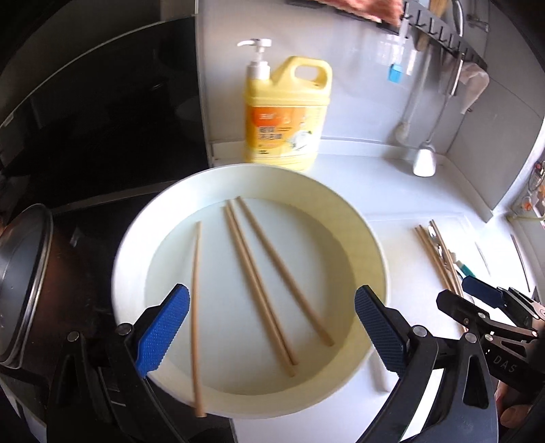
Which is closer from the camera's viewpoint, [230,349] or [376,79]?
[230,349]

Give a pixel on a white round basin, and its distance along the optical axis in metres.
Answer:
(368,239), 0.225 metres

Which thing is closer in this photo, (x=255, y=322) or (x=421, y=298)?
(x=255, y=322)

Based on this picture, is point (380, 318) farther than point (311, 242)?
No

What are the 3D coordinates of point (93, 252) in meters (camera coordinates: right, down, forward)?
(-0.251, 0.034, 0.212)

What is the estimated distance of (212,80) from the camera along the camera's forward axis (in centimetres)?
29.3

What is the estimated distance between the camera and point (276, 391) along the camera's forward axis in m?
0.160

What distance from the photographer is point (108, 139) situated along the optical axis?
24.9 cm

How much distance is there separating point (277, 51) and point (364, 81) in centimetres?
19.4

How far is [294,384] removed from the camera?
0.541ft

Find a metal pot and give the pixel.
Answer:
(24,283)

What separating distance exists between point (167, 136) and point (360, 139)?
424 mm

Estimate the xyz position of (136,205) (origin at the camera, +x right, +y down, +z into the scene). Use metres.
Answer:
(-0.256, -0.042, 0.331)

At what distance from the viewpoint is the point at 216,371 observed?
170 mm

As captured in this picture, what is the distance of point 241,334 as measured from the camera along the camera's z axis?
7.83 inches

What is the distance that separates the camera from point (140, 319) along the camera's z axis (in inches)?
2.76

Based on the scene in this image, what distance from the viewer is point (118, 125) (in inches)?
9.37

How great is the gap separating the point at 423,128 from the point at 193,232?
62.3 cm
